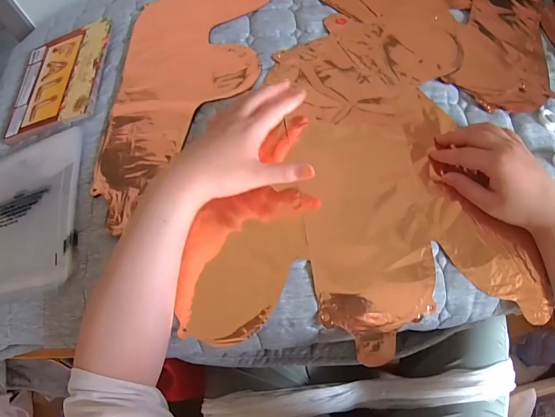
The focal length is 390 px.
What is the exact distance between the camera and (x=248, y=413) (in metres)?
0.512

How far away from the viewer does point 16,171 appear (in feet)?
1.506

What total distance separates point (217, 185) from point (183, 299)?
13.3 centimetres

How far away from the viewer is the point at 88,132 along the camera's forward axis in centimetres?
48.1

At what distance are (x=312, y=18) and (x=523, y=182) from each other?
0.355m

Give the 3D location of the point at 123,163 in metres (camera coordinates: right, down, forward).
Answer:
(-0.188, -0.060, 0.448)

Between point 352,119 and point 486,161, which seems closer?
point 486,161

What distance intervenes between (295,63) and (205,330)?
0.336 m

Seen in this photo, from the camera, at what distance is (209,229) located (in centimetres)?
41.7

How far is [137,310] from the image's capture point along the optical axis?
0.341 metres

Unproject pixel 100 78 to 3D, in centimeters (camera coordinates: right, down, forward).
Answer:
(-26.3, -20.3, 51.8)

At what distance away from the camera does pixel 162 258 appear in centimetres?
34.7

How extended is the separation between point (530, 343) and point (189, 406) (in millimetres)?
918

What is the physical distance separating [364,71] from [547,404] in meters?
0.694

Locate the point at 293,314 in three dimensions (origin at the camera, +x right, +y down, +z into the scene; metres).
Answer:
(0.016, 0.104, 0.371)

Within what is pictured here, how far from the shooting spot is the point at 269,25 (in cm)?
50.9

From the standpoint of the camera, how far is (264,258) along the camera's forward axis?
0.392 metres

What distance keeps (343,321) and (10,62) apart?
2.406ft

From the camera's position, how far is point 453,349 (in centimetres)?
50.8
